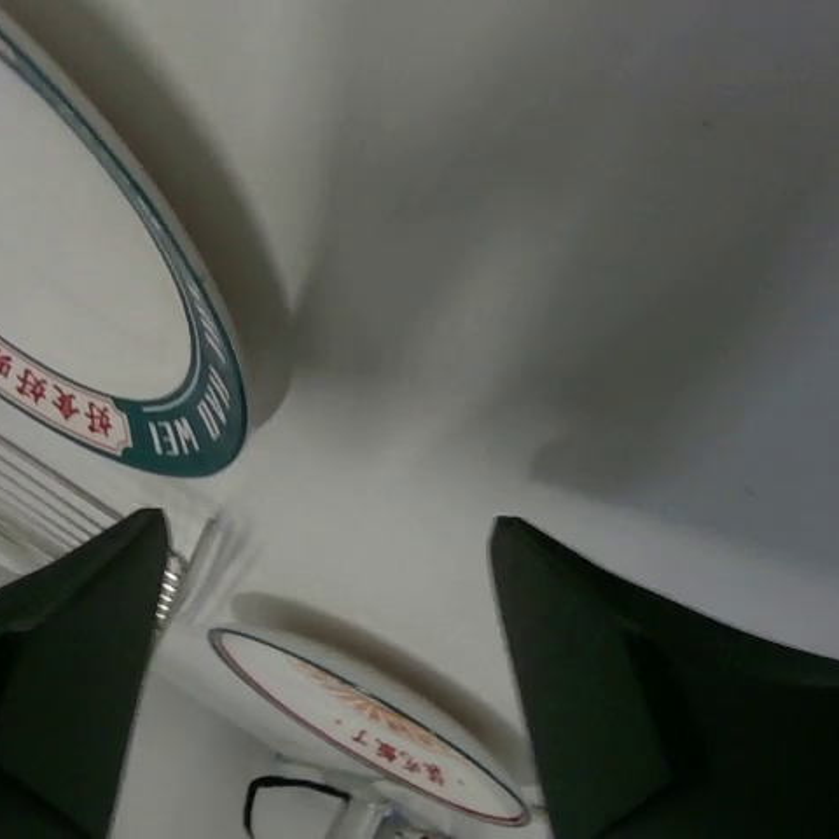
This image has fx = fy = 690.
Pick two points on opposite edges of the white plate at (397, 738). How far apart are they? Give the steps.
Actual size ≈ 18.0 cm
Opposite edges: (215, 627), (527, 809)
Apparent size = √((527 - 215)² + (809 - 627)²) = 361 px
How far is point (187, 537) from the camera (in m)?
0.339
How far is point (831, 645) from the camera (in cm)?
15.3
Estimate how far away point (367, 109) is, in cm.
10.7
